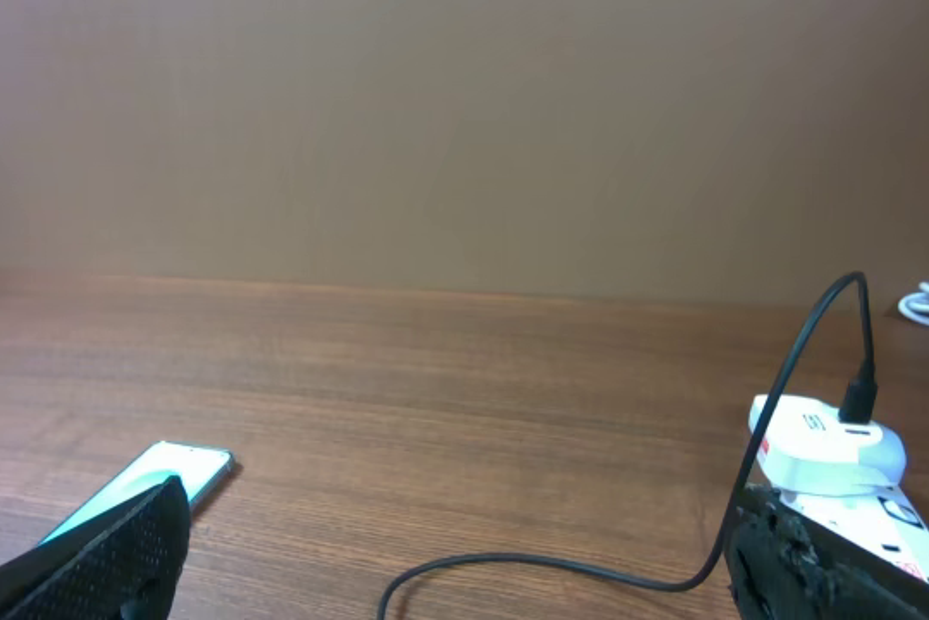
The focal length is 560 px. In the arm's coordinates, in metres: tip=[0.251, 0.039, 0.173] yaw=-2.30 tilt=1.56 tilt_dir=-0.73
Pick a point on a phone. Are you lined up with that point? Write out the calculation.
Phone: pixel (202, 464)
Going straight down, the gripper lands: below the picture
Gap right in the picture ~ -0.183 m
Gap up in the picture ~ 0.227 m
Picture right, in the arm's axes = (cos(yaw), sin(yaw)) = (cos(-2.30), sin(-2.30)) = (-0.666, -0.746)
Picture up, in the arm's axes = (-sin(yaw), cos(yaw)) = (0.746, -0.666)
Move = gap right * picture right + gap up * picture up = -0.183 * (-0.666, -0.746) + 0.227 * (0.746, -0.666) = (0.291, -0.015) m
New position = tip + move = (0.251, 0.039) + (0.291, -0.015) = (0.542, 0.024) m
Distance to move = sqrt(0.291**2 + (-0.015)**2) = 0.291 m
Lined up (within 0.02 m)? 0.291 >= 0.02, so no
